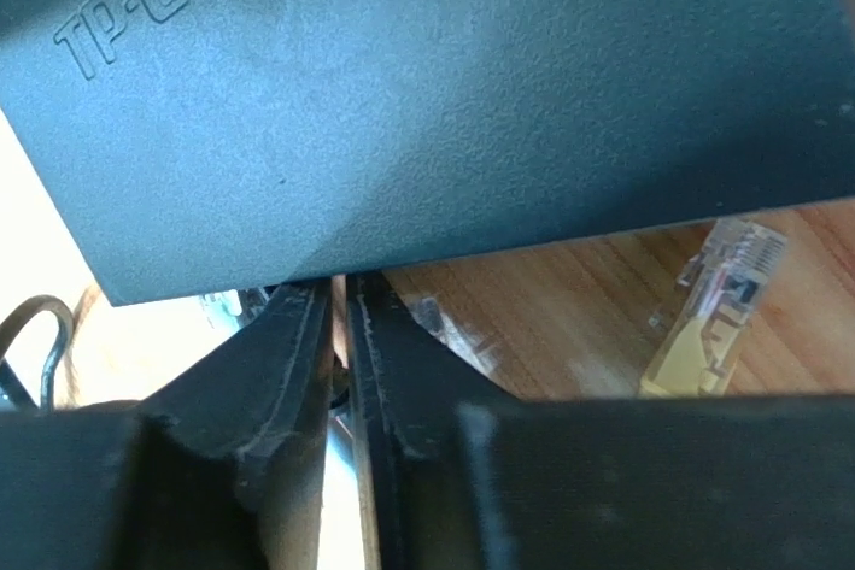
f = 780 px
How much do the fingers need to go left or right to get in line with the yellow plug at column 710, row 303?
2 in right, approximately.
